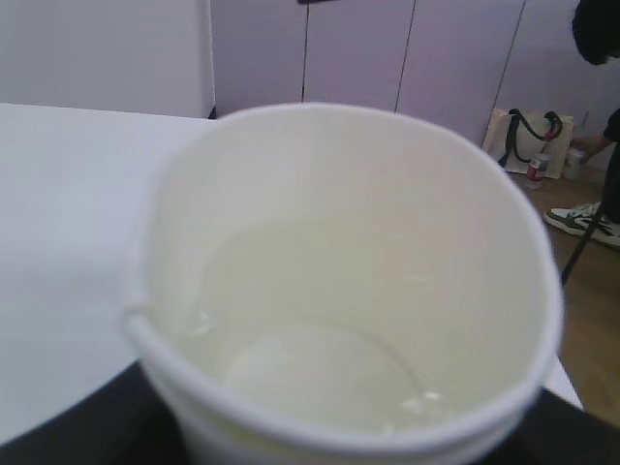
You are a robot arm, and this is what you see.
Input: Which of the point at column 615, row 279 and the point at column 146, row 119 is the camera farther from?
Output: The point at column 615, row 279
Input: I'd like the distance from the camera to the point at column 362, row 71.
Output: 1.62 m
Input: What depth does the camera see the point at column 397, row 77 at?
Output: 1.64 m
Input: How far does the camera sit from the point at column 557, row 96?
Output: 1.71 m
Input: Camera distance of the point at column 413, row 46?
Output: 1.58 m
